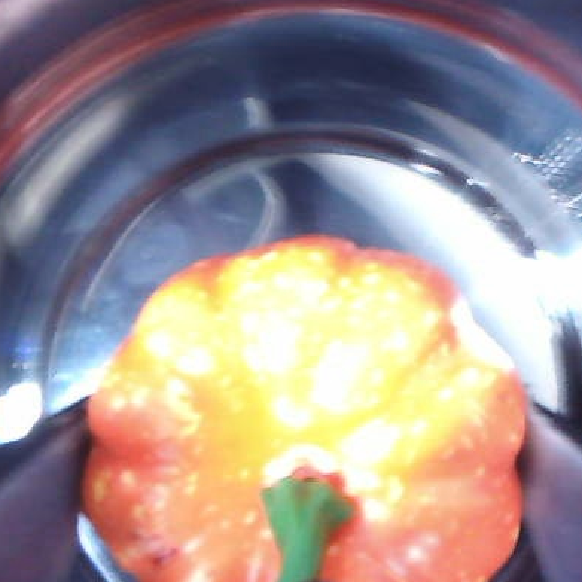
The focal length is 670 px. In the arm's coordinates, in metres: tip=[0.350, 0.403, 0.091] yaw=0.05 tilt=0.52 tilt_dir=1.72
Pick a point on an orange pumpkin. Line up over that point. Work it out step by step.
Orange pumpkin: at (311, 359)
Going straight down, the gripper lands at: (305, 411)
Error right in the image ≈ 0.002 m
Error up in the image ≈ 0.010 m
Image right, in the arm's axes = (cos(yaw), sin(yaw)) = (cos(0.05), sin(0.05)) = (0.999, 0.050)
Image up, in the arm's axes = (-sin(yaw), cos(yaw)) = (-0.050, 0.999)
Move = error right · image right + error up · image up = 0.002 · (0.999, 0.050) + 0.010 · (-0.050, 0.999) = (0.001, 0.010) m
Goal = tip + move = (0.350, 0.403) + (0.001, 0.010) = (0.351, 0.413) m
Length of the move = √(0.001² + 0.010²) = 0.010 m
Lined up before the move (within 0.02 m)? 0.010 < 0.02, so yes
